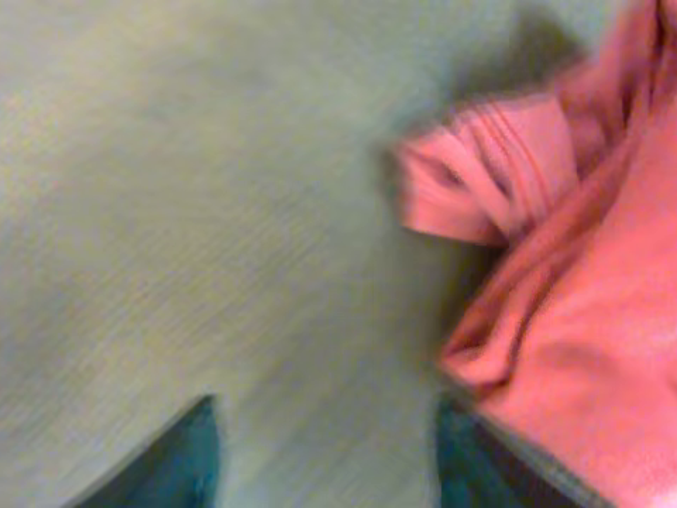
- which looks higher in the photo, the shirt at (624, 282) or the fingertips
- The shirt at (624, 282).
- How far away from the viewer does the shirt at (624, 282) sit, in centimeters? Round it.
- 16 cm.
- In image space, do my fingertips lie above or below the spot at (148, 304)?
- Below.
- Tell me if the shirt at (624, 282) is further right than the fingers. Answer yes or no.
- Yes.
